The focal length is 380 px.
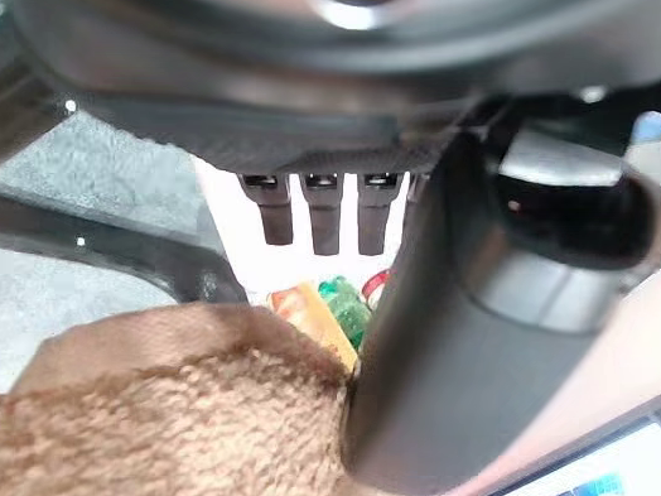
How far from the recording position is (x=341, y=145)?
67 mm

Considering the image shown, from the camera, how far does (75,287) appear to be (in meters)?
0.769

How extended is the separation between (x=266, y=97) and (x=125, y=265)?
719mm

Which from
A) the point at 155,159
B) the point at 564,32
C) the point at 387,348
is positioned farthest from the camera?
the point at 155,159

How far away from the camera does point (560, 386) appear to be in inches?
2.56

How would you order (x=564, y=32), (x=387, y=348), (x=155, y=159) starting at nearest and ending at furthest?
(x=564, y=32), (x=387, y=348), (x=155, y=159)

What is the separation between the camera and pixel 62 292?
2.507ft

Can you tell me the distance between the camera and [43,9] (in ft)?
0.156

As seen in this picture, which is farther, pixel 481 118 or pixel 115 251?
pixel 115 251

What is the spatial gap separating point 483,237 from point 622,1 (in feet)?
0.097

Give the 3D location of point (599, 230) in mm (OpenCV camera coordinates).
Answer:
(40, -2, 55)

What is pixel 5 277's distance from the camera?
2.247 feet

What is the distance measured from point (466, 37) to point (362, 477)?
96 millimetres

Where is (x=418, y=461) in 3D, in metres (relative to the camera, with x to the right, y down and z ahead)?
(0.021, 0.052, 0.089)

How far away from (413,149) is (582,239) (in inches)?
1.22

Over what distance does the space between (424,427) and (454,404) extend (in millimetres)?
12

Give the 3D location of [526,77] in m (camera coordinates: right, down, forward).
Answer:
(0.025, -0.022, 0.049)

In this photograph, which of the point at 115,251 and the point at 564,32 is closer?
the point at 564,32

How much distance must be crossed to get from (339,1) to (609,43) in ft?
0.104

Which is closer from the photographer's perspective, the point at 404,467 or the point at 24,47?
the point at 24,47

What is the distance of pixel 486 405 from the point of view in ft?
0.232

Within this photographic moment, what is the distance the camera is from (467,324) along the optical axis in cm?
6.0

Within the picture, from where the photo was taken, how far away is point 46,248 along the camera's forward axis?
2.058ft
